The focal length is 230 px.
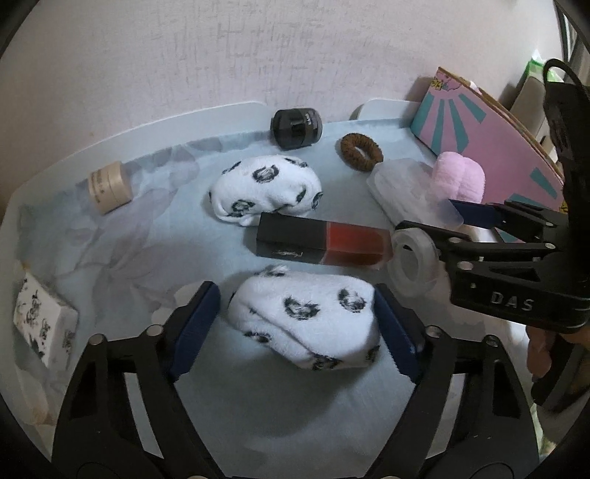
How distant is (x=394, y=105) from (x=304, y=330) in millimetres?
277

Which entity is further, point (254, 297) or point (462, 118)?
point (462, 118)

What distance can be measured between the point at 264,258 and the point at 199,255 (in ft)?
0.16

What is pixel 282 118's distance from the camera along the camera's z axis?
0.19 metres

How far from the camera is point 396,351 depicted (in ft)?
0.26

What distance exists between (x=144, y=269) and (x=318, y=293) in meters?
0.13

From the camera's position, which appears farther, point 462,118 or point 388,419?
point 462,118

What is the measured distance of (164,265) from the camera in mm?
153

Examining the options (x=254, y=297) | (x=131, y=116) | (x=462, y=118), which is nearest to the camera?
(x=254, y=297)

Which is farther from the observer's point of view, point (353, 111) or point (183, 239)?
point (353, 111)

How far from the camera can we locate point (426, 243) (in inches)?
5.15

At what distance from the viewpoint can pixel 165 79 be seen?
0.389 feet

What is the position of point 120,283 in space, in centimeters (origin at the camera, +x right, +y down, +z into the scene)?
(-14.4, 3.7, 14.6)

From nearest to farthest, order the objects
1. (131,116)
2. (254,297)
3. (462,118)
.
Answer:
(254,297)
(131,116)
(462,118)

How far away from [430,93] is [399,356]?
29.4 cm

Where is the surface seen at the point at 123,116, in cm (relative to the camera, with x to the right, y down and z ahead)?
(-13.5, -9.7, 12.3)

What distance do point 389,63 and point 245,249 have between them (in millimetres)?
243

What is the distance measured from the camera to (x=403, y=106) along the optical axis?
0.23m

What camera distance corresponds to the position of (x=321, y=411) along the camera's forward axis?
4.91 inches

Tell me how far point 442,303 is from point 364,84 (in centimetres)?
23.2

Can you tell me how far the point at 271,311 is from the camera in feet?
0.33

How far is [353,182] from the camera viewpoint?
8.10 inches

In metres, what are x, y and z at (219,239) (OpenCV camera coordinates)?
(-0.055, 0.001, 0.167)
